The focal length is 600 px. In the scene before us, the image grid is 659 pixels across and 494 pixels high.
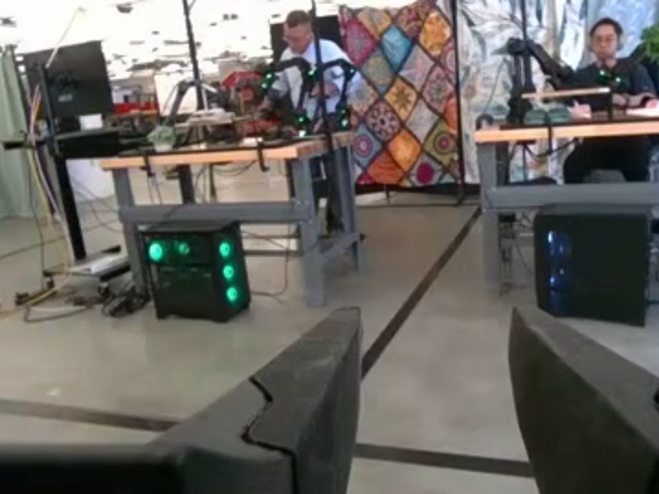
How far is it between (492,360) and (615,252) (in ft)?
2.463

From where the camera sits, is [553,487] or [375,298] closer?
[553,487]

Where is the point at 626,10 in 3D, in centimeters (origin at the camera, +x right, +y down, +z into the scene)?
(182.4, -145.3, 343.4)

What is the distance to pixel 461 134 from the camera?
522.4cm

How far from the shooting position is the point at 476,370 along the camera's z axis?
7.566 ft

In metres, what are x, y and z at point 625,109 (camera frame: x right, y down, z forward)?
(1.406, -0.654, 2.680)

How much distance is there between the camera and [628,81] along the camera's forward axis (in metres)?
2.727

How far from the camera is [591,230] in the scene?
2539 mm

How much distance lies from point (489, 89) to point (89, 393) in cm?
395.5

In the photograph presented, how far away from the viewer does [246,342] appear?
113.37 inches

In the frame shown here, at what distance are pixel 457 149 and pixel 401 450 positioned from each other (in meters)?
3.850

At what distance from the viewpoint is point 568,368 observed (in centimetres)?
7.7

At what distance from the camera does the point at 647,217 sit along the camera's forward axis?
2.379 meters

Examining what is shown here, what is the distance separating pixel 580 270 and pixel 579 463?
9.109 feet

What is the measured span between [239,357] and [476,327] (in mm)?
1080

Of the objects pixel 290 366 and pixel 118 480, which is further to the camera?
pixel 290 366

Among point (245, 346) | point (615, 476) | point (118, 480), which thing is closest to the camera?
point (118, 480)

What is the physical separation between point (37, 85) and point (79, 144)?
446mm

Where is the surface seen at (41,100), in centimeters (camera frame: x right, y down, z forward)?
(-176.6, -91.0, 381.0)

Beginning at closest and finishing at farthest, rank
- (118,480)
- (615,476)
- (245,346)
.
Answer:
(118,480), (615,476), (245,346)

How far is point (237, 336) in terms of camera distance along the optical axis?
2941 mm

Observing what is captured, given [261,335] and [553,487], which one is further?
[261,335]

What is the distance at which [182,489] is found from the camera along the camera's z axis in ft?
0.120
